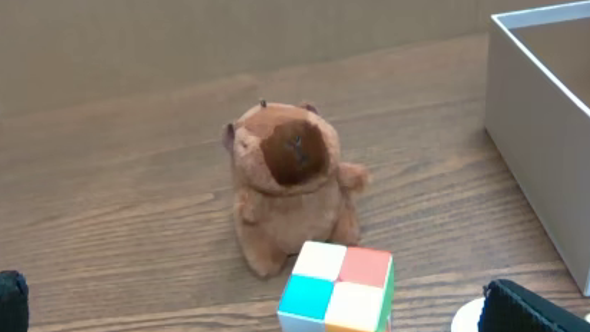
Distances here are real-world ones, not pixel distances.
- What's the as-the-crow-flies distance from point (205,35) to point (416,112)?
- 27.9 cm
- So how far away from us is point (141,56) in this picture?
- 58.3 cm
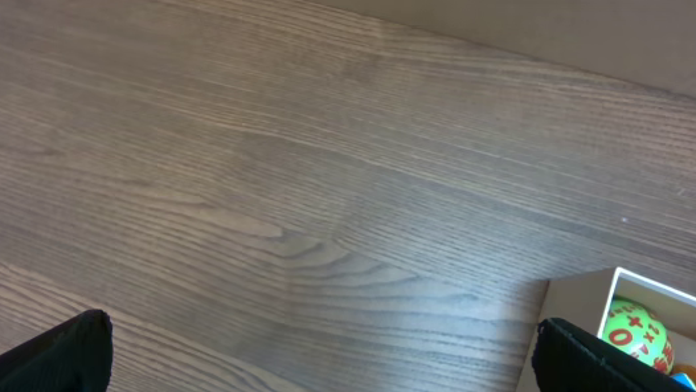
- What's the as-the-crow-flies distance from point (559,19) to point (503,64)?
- 7.5 cm
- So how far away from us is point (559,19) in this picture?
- 38.8 cm
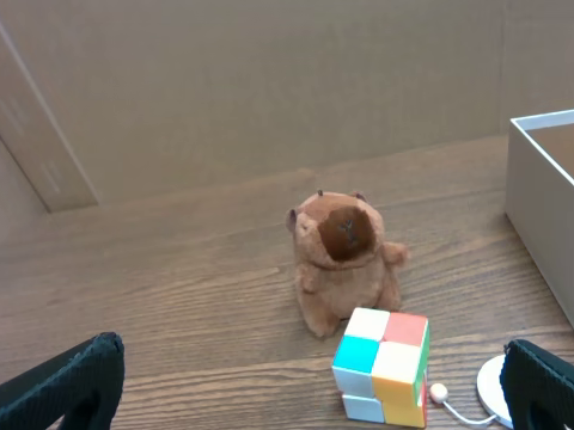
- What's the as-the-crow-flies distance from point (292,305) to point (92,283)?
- 26.2 cm
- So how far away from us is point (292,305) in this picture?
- 35.6 cm
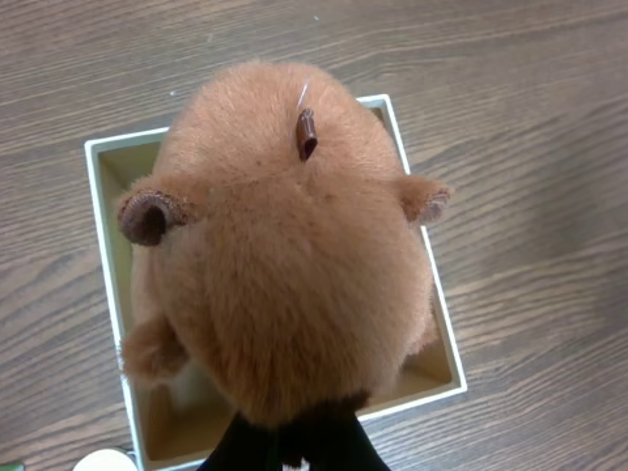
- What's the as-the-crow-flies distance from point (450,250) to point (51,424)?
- 34.0 cm
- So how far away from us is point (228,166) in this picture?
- 8.0 cm
